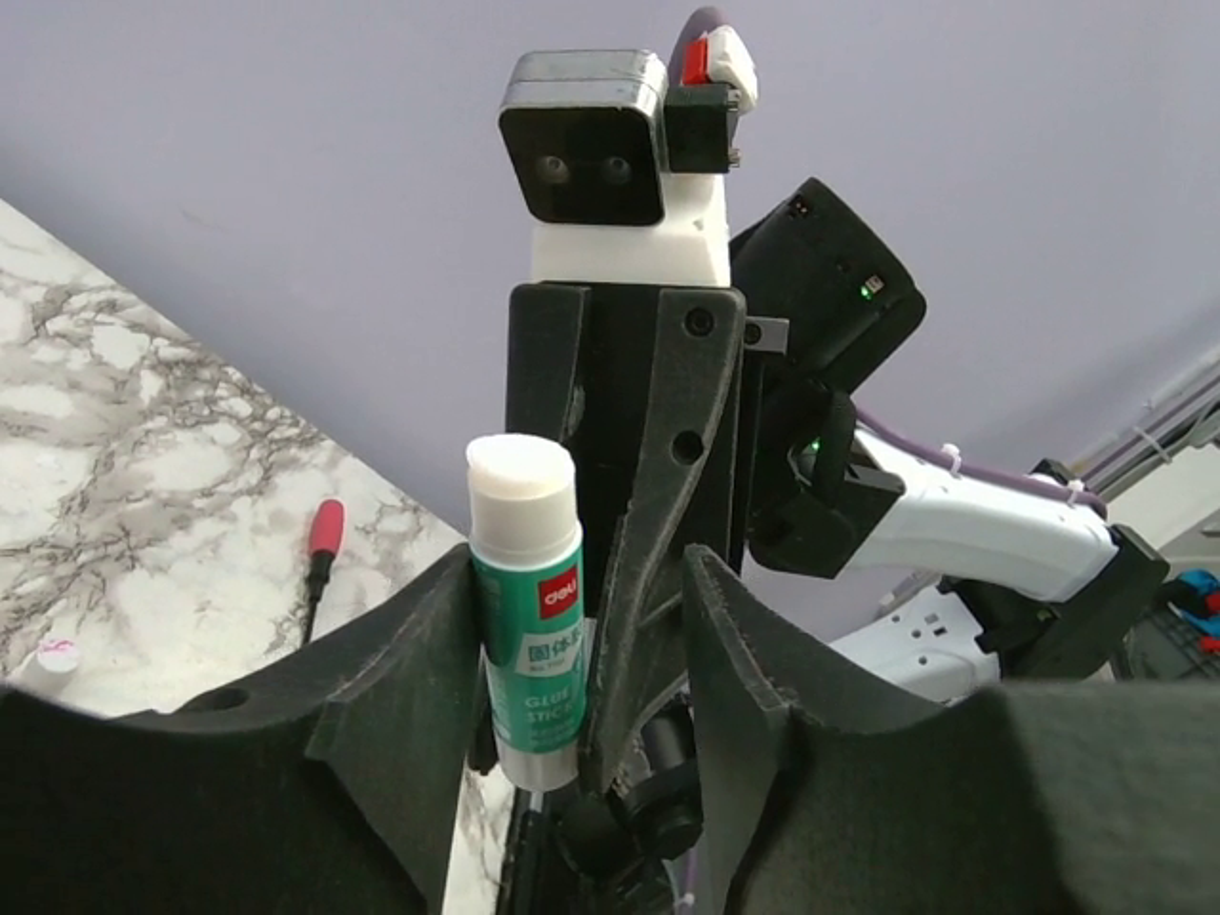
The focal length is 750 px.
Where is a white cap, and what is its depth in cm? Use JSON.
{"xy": [523, 475], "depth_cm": 11.9}
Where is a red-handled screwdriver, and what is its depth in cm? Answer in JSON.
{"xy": [328, 523], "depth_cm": 59.3}
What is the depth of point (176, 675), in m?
0.44
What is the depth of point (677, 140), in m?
0.19
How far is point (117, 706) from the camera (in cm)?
40.2
